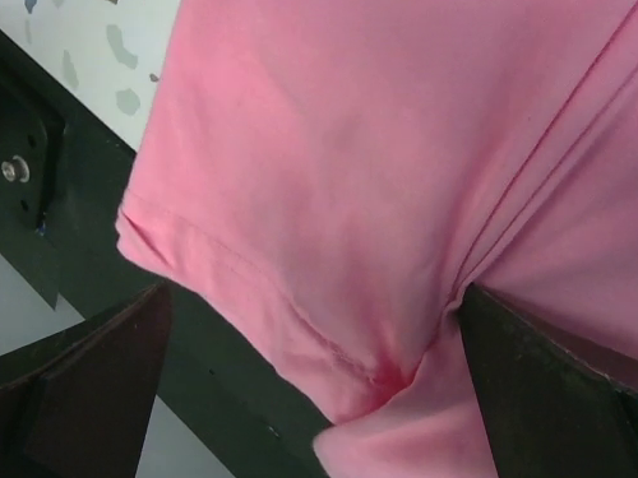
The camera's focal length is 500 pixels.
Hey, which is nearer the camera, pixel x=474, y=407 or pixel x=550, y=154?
pixel x=550, y=154
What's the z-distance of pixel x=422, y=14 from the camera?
about 12 cm
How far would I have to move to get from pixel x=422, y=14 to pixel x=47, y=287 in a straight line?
about 26 cm
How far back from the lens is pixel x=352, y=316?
about 16 cm
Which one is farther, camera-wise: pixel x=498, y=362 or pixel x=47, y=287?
pixel x=47, y=287
